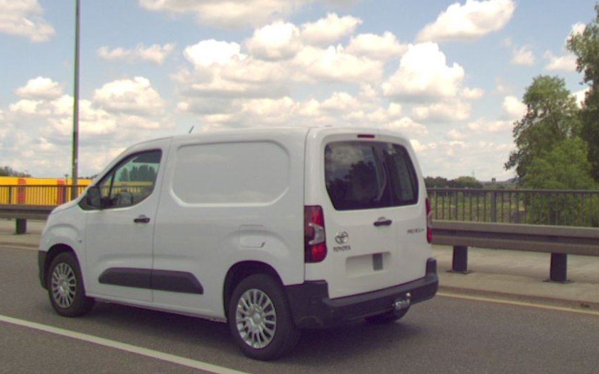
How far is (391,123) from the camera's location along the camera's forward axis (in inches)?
188

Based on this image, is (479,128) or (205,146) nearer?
(479,128)

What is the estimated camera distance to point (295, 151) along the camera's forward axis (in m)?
5.31

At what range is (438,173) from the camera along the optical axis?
454 centimetres

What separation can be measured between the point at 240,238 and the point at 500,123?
219 cm

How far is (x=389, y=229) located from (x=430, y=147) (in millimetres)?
589

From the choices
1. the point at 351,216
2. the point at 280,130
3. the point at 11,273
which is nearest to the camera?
the point at 351,216

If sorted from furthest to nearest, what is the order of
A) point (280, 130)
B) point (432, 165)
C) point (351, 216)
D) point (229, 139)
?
point (229, 139)
point (280, 130)
point (351, 216)
point (432, 165)

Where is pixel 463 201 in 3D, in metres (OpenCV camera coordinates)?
(1.08, 0.10, 4.59)

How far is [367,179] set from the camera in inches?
190

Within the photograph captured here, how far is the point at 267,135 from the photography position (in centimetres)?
556

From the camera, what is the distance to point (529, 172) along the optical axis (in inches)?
216

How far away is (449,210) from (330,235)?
88cm

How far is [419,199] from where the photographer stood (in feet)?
14.8

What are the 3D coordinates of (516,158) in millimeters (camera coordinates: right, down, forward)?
(1689, -215, 5381)

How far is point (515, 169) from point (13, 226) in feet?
54.6

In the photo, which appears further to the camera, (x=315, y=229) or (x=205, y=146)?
(x=205, y=146)

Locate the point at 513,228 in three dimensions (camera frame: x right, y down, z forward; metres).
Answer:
(1.57, 0.30, 5.09)

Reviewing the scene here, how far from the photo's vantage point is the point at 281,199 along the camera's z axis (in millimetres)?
5350

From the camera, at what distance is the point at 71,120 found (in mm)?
19670

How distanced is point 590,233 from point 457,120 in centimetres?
344

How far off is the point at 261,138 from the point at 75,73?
15.6 meters

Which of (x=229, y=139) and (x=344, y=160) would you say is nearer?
(x=344, y=160)
